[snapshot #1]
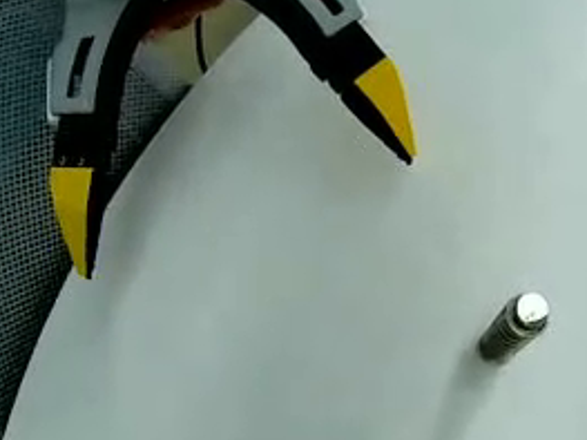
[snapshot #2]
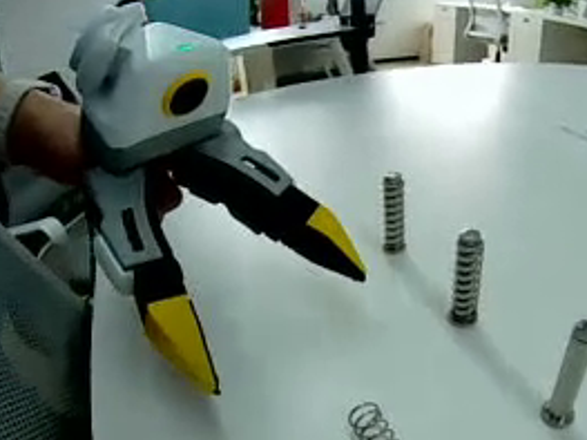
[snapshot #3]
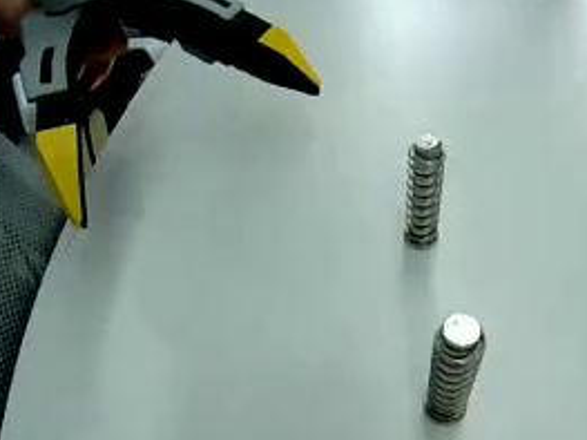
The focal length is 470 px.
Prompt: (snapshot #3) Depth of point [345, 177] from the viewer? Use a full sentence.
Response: The camera is separated from point [345, 177] by 10.8 inches.

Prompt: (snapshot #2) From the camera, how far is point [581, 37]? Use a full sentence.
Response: From the lens, point [581, 37] is about 124.1 inches away.

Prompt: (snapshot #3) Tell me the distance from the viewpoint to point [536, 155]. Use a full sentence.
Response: The range from the camera to point [536, 155] is 10.6 inches.

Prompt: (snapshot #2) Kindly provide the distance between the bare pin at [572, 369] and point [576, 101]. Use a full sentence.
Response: The actual distance between the bare pin at [572, 369] and point [576, 101] is close to 27.2 inches.

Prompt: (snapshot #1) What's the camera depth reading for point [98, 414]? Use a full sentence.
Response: The camera is separated from point [98, 414] by 8.4 inches.

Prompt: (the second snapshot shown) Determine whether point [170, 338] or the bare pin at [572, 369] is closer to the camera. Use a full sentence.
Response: When point [170, 338] and the bare pin at [572, 369] are compared by distance to the camera, the closer is the bare pin at [572, 369].

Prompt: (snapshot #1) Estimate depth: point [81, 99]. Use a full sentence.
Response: The distance between the lens and point [81, 99] is 7.2 inches.

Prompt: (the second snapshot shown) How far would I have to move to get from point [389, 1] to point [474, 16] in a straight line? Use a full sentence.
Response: Taking depth into account, point [389, 1] and point [474, 16] are 34.1 inches apart.

